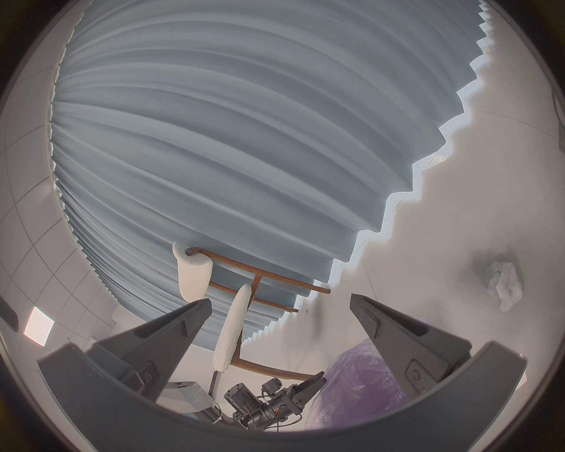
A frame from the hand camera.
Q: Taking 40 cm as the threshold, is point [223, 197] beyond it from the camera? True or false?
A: True.
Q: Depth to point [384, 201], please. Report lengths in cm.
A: About 57.9 cm.
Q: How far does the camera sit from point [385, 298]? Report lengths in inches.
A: About 17.4 in.
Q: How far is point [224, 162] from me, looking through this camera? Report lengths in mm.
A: About 538 mm.
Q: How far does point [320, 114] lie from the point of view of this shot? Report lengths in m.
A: About 0.360 m.
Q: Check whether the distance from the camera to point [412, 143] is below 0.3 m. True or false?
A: False.
